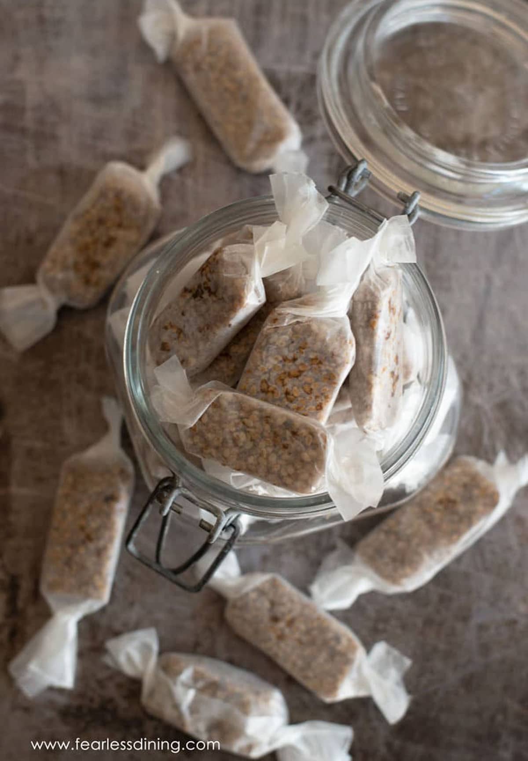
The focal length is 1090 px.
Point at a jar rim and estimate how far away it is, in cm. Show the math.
Location: (139, 364)
Edges: (132, 305), (431, 424)
Size in the image = √((431 - 132)² + (424 - 305)²) = 322 px
Actual size ≈ 10.1 cm
Distance from the camera = focal length · actual size / size in the image = 1090 · 10.1 / 322 = 34.2 cm
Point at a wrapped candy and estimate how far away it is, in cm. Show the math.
Location: (78, 555)
Edges: (36, 694), (116, 404)
Size in the image = √((116 - 36)² + (694 - 404)²) = 301 px
Actual size ≈ 11.8 cm
Distance from the camera = focal length · actual size / size in the image = 1090 · 11.8 / 301 = 42.7 cm
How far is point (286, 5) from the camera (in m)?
0.465
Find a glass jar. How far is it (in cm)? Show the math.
Location: (213, 493)
Edges: (125, 411), (456, 386)
Size in the image = √((456 - 125)² + (411 - 386)²) = 332 px
Actual size ≈ 10.6 cm
Distance from the camera = focal length · actual size / size in the image = 1090 · 10.6 / 332 = 34.8 cm
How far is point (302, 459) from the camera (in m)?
0.314
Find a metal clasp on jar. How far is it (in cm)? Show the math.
Location: (166, 511)
Edges: (144, 507), (224, 559)
Size in the image = √((224 - 144)² + (559 - 507)²) = 95 px
Actual size ≈ 3.0 cm
Distance from the camera = focal length · actual size / size in the image = 1090 · 3.0 / 95 = 34.4 cm
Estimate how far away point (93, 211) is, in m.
0.433
